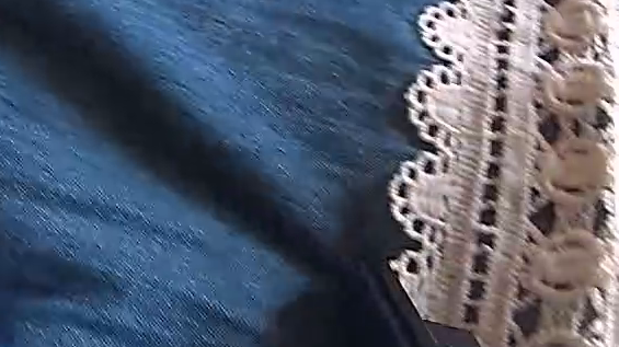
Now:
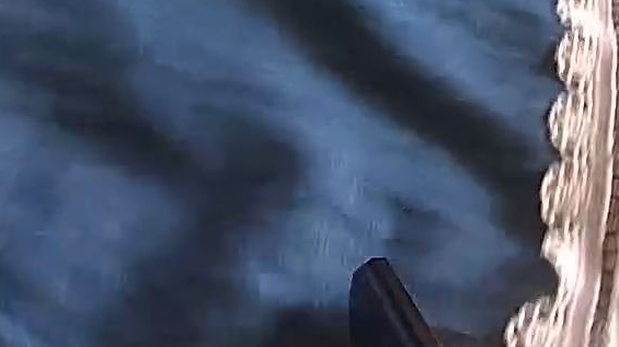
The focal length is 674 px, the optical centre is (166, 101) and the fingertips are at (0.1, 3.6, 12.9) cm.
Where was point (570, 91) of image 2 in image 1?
[425, 142]
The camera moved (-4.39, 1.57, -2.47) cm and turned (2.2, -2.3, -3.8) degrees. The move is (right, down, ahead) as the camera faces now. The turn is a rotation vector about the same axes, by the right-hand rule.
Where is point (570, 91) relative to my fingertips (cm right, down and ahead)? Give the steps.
Same point in image 1: (425, 142)
Lens distortion: too large to triangulate
Estimated depth: about 14.2 cm
Right of the camera: about 9.8 cm
Down from the camera: about -0.2 cm
From the fingertips = (right, down, depth) - fingertips = (9.8, -0.2, 14.2) - (0.1, 3.6, 12.9) = (9.7, -3.8, 1.3) cm
If I closed now, would that point be between the fingertips? no
